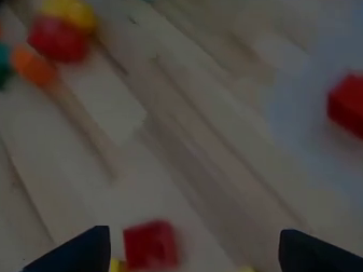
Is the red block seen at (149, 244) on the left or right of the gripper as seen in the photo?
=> Left.
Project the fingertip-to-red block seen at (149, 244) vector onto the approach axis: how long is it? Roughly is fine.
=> 11cm.
